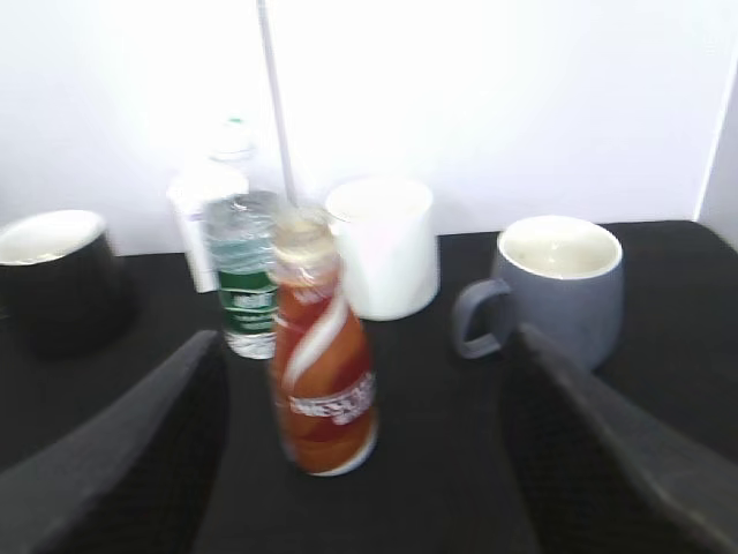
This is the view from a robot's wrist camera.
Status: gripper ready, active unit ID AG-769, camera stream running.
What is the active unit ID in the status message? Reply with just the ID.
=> AG-769
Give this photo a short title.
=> Bottles and mugs on a dark table
how far away is pixel (40, 319) from the camera in this shot
(in metres) Leave out the unit.
=> 0.406
If you measured from the camera, would pixel (97, 98) or the white mug at (383, 245) be closer?
=> white mug at (383, 245)
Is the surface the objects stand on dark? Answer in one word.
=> Yes
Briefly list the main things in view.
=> Two bottles, a white box-like object, white, black and blue-grey cups, gripper fingers
If I'm looking through this camera, how far away is pixel (543, 61) (metres)? Leave out the unit.
=> 0.512
